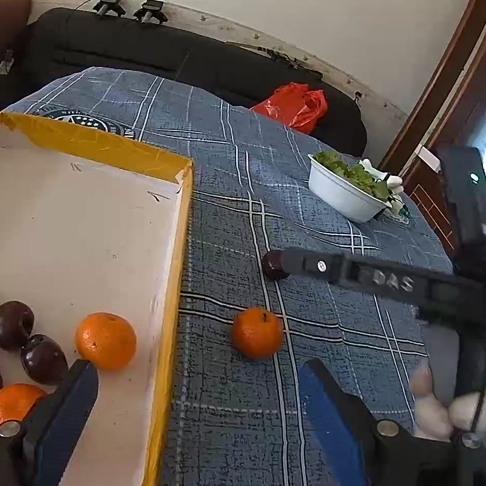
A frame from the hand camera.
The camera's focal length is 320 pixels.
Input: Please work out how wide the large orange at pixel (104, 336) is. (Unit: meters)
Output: 0.034 m
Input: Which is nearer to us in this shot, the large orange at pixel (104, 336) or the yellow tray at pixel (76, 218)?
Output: The large orange
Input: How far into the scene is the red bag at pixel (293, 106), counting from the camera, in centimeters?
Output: 100.3 cm
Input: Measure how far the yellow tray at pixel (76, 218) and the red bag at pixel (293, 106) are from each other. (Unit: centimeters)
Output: 104.9 cm
